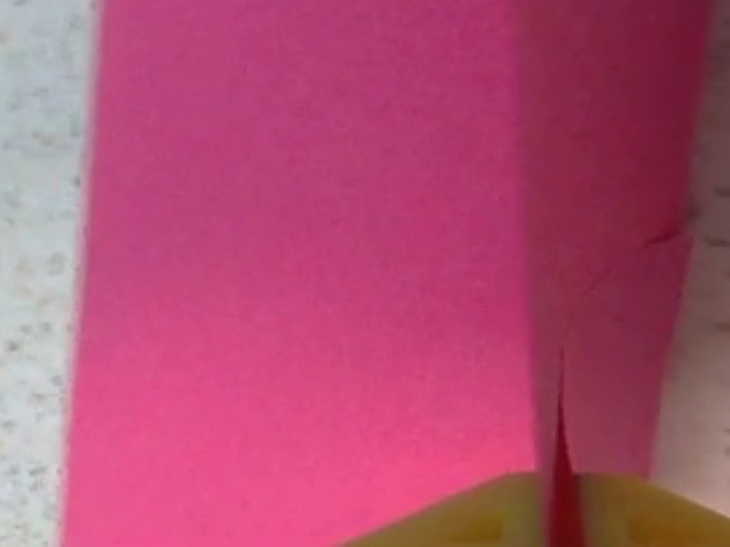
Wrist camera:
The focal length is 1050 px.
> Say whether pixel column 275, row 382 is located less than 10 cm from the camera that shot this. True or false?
false
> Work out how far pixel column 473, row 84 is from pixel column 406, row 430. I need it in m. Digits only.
0.06
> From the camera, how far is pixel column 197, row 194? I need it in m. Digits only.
0.21
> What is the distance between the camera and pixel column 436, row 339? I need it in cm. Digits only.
16
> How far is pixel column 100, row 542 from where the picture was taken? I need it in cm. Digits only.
26
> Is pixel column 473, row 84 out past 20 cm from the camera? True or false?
false
